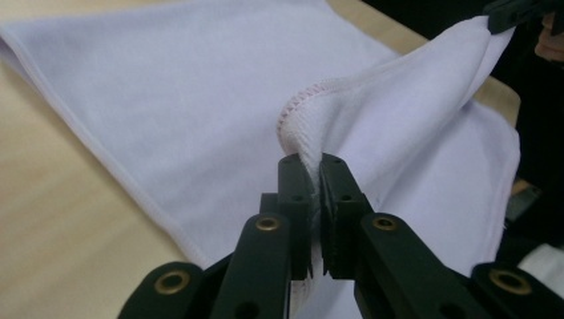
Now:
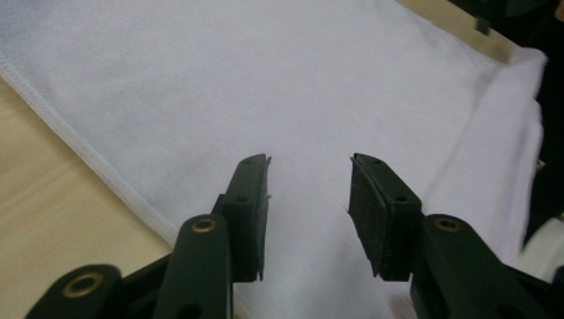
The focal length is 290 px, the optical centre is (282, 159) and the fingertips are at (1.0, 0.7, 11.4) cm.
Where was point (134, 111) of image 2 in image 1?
[151, 130]
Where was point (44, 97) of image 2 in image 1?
[79, 119]
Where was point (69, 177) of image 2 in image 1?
[94, 183]
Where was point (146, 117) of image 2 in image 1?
[161, 135]
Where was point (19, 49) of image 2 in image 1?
[65, 83]
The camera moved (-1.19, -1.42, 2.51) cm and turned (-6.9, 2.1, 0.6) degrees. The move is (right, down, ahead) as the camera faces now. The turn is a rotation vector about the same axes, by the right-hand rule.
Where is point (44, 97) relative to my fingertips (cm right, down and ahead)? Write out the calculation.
In image 1: (79, 119)
Lens distortion: small
Without the rotation = (79, 119) rotated by (6.9, -2.1, -0.6) degrees = (57, 83)
Parallax in y = 83 - 97 = -14 px
Pixels from centre = 83 - 159 = -76 px
Depth = (focal length × move down - pixels from centre × move ahead) / parallax = (290 × (-1.42) - (-76) × 2.51) / (-14) = (-411.8 - (-190.76)) / (-14) = -221.04 / (-14) = 15.8 cm
Right of the camera = (x - centre x) × depth / focal length = (44 - 282) × 15.8 / 290 = -13.0 cm
Down from the camera = (y - centre y) × depth / focal length = (97 - 159) × 15.8 / 290 = -3.4 cm
From the fingertips = (right, down, depth) - fingertips = (-13.0, -3.4, 15.8) - (1.0, 0.7, 11.4) = (-14.0, -4.1, 4.4) cm
Between the fingers? no
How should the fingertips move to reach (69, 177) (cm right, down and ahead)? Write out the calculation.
In image 1: (94, 183)
Lens distortion: small
Without the rotation = (94, 183) rotated by (6.9, -2.1, -0.6) degrees = (79, 150)
Parallax in y = 150 - 177 = -27 px
Pixels from centre = 150 - 159 = -9 px
Depth = (focal length × move down - pixels from centre × move ahead) / parallax = (290 × (-1.42) - (-9) × 2.51) / (-27) = (-411.8 - (-22.59)) / (-27) = -389.21 / (-27) = 14.4 cm
Right of the camera = (x - centre x) × depth / focal length = (69 - 282) × 14.4 / 290 = -10.6 cm
Down from the camera = (y - centre y) × depth / focal length = (177 - 159) × 14.4 / 290 = 0.9 cm
From the fingertips = (right, down, depth) - fingertips = (-10.6, 0.9, 14.4) - (1.0, 0.7, 11.4) = (-11.6, 0.2, 3.0) cm
Between the fingers? no
